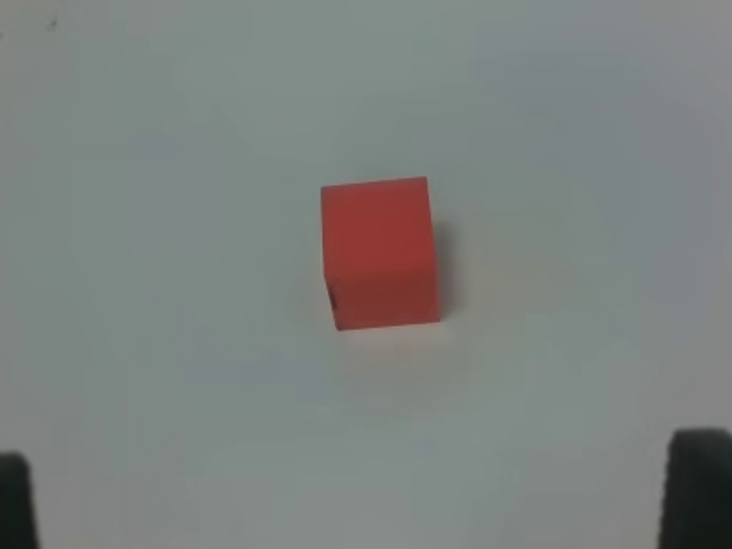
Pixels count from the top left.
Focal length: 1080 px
1. Please tell me the depth of the spot at pixel (716, 528) as seen from the camera. Answer in cm.
It's 10.7 cm away.
2. what's the real distance the spot at pixel (202, 248) to the spot at pixel (259, 512)
Answer in cm.
Best guess: 11.3 cm.
3. Estimate the camera's range to the spot at pixel (271, 109). Answer in cm.
46.4 cm.
4. which is nearer, the spot at pixel (202, 248) or the spot at pixel (259, 512)
the spot at pixel (259, 512)
5. Tell me how far into the scene the spot at pixel (439, 480) sits, measured from the camera. Answer in cm.
That's 36.1 cm.
6. Compute the depth of the spot at pixel (670, 98) in camera coordinates. Answer in cm.
Looks like 44.9 cm.
7. Along the viewing direction, how far away is the spot at pixel (465, 423)? Answer in cm.
Its depth is about 37.2 cm.
